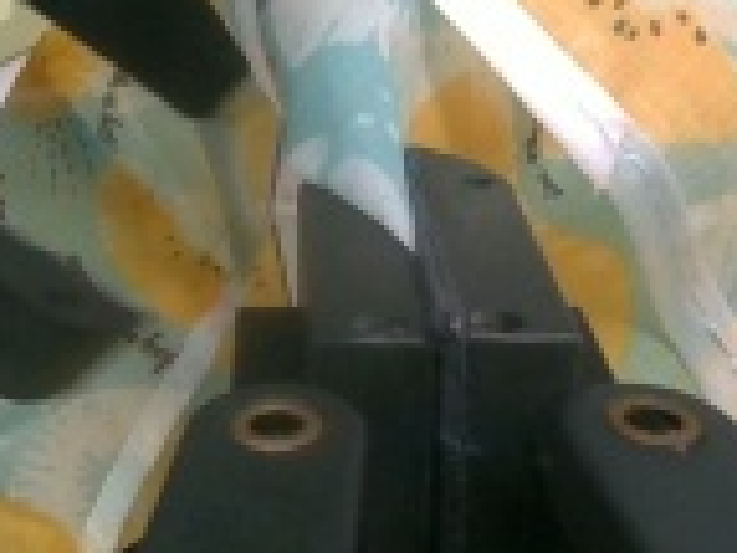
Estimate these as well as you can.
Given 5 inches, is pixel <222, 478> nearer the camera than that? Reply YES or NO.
YES
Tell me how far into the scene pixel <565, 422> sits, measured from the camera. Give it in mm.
about 75 millimeters
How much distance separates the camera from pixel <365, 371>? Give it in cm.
about 8.1 centimeters
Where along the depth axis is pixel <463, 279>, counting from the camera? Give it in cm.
about 8.9 centimeters
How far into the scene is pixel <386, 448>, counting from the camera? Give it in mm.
about 82 millimeters
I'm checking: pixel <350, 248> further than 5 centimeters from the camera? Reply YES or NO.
YES
